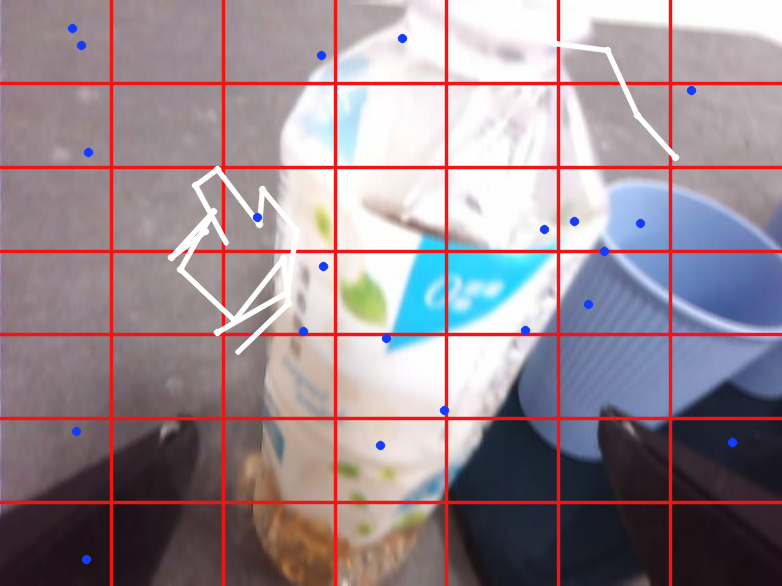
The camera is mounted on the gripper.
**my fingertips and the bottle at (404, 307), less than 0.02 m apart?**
no

